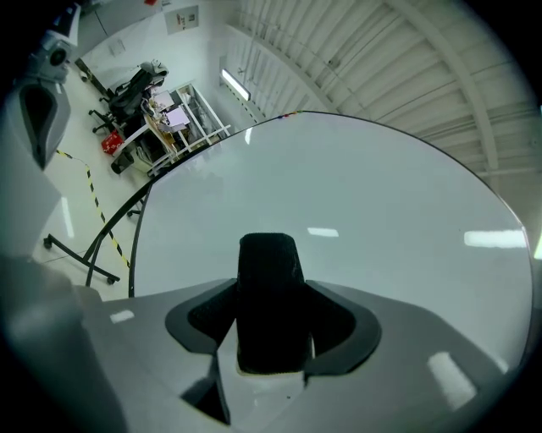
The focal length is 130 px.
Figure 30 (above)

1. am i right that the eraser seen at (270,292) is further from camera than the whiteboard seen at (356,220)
No
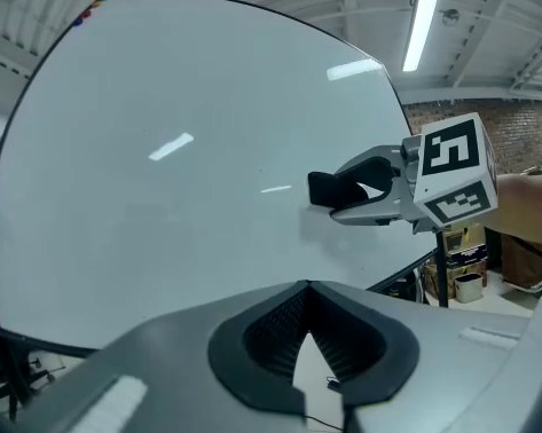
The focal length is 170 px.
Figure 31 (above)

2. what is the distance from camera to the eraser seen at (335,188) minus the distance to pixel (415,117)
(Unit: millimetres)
-1383 millimeters
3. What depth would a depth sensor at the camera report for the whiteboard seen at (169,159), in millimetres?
250 millimeters
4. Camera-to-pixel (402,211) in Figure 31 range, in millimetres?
144 millimeters
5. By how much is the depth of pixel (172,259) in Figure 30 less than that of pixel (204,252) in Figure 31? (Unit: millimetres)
95 millimeters
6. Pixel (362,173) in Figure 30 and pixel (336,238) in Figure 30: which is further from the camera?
Pixel (362,173) in Figure 30
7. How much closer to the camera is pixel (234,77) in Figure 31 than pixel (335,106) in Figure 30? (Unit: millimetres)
1069 millimeters
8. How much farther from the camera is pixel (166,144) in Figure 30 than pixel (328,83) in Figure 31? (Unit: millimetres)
1166 millimeters
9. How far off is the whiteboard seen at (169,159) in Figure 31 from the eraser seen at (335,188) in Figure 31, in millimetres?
252 millimeters
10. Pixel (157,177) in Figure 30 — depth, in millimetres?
440 millimeters
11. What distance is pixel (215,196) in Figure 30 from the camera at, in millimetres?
235 millimeters
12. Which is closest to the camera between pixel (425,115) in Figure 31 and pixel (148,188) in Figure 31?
Pixel (148,188) in Figure 31
